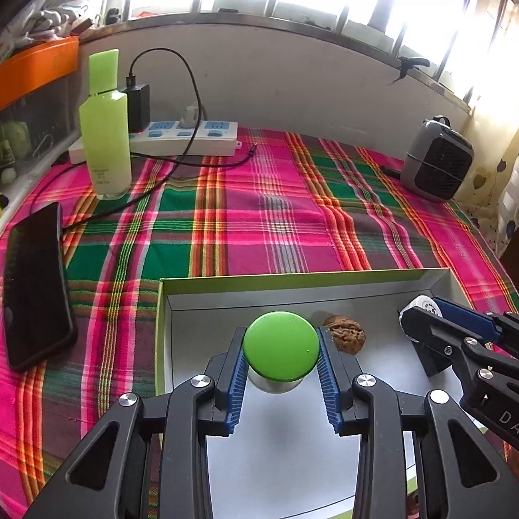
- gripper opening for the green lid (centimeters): 3.3
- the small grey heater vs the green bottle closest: green bottle
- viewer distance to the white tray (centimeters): 16.2
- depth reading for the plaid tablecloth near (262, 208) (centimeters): 23.2
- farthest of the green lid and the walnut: walnut
